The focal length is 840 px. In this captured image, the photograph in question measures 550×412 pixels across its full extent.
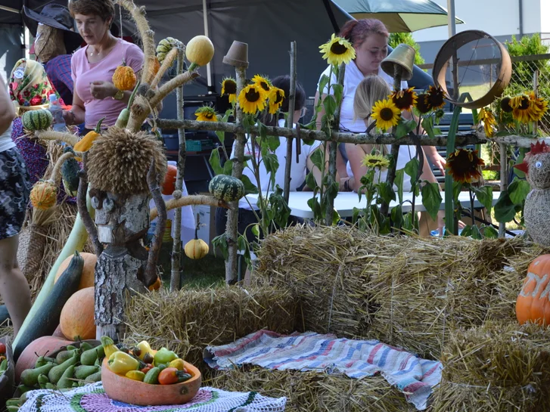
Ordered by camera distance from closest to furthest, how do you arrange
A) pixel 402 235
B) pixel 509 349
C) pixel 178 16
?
pixel 509 349 → pixel 402 235 → pixel 178 16

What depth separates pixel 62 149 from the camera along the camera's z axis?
15.6 ft

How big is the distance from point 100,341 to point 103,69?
191 centimetres

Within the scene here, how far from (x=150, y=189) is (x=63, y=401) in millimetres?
1011

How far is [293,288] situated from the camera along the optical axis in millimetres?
3363

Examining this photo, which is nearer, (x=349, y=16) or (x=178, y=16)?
(x=349, y=16)

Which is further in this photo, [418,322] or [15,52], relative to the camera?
[15,52]

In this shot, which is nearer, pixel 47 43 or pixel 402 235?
pixel 402 235

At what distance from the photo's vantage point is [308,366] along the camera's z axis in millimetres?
2760

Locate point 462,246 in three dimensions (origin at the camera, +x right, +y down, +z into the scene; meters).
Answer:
(0.65, 0.14, 2.91)

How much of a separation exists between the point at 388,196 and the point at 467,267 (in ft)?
3.13

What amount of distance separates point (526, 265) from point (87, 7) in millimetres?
2743

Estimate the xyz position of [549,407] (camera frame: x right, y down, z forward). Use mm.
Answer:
(749, 549, 2289)

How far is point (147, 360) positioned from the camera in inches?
95.0

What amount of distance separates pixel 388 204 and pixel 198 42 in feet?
3.68

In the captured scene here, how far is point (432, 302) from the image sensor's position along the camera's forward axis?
2.93 m

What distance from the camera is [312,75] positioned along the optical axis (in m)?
8.75

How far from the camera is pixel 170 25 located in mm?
9487

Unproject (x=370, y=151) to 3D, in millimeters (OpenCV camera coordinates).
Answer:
(526, -301, 4624)

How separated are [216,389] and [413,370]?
2.26 ft

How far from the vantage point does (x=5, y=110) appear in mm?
3782

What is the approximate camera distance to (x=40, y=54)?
5.61m

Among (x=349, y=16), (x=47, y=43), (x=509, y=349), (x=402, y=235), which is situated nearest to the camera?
(x=509, y=349)
